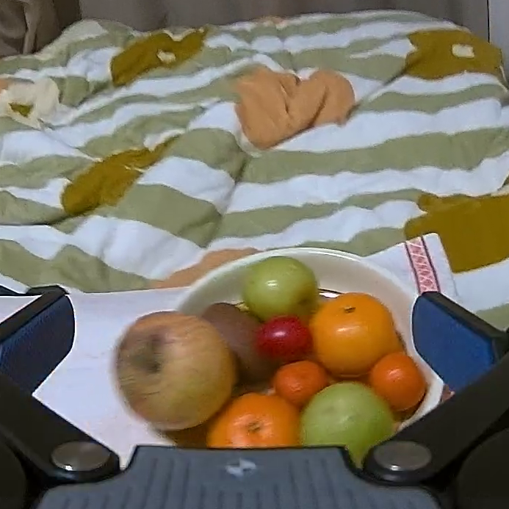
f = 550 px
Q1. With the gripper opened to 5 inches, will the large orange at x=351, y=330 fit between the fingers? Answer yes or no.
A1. yes

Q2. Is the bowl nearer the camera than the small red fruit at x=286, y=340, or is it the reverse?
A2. small red fruit

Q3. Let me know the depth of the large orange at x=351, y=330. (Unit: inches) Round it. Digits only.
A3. 13

